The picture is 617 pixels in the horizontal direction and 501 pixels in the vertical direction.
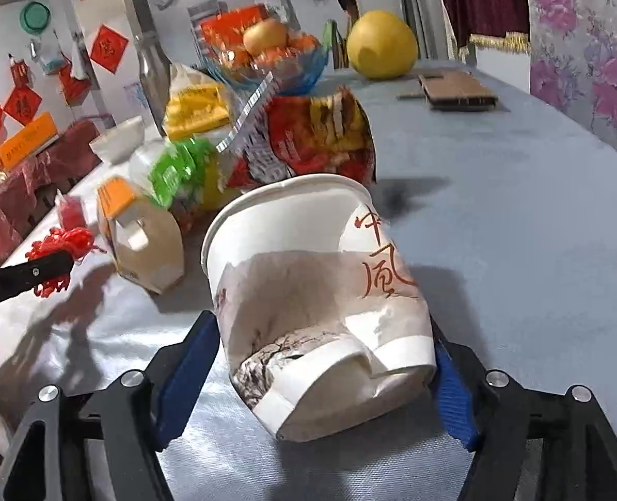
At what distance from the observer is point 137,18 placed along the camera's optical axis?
1709 mm

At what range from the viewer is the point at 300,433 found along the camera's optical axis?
89 mm

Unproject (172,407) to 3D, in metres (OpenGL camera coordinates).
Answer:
(-0.037, -0.042, -0.072)

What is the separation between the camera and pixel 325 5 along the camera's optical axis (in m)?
1.838

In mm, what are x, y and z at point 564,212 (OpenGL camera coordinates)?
(165, 22, -156)

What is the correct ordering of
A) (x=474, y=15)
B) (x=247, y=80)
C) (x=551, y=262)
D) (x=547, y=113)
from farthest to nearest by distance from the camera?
(x=474, y=15), (x=247, y=80), (x=547, y=113), (x=551, y=262)

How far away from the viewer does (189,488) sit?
0.096 meters

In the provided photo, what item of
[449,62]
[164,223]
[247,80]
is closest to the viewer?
[164,223]

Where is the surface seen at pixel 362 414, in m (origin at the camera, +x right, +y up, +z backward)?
(0.017, -0.052, -0.090)

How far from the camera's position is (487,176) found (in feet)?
0.675

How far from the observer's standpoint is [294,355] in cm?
8.7

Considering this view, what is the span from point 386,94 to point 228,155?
0.330 metres

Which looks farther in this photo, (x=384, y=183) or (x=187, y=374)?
(x=384, y=183)

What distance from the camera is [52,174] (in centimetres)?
126.2

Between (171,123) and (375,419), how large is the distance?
20.38 inches

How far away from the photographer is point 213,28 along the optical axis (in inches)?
66.47

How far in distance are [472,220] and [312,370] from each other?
146 mm

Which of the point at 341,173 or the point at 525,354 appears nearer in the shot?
the point at 525,354

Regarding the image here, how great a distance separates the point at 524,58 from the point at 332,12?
1924 millimetres

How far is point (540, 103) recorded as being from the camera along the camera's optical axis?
29.7 cm

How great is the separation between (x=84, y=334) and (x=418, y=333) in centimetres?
21.2

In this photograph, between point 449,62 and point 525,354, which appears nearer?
point 525,354

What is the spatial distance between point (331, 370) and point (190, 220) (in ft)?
0.637
